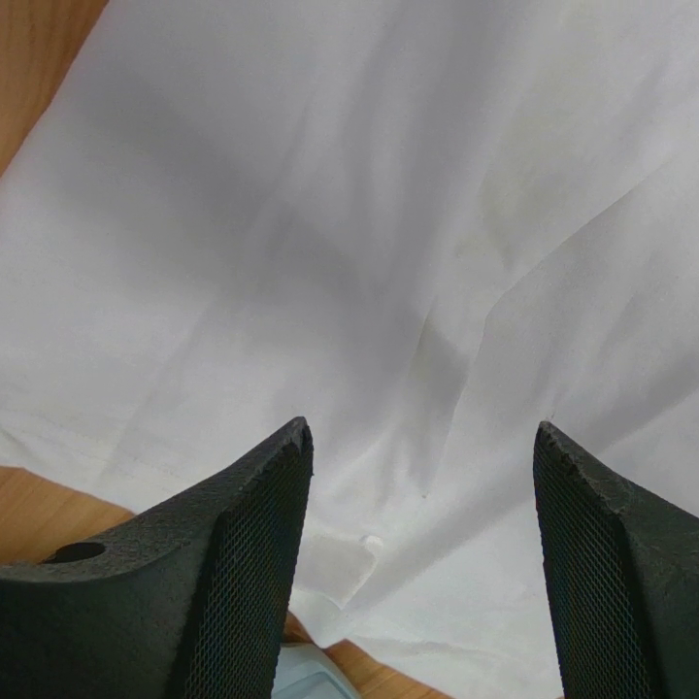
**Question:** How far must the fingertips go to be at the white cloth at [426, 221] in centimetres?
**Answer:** 6.2

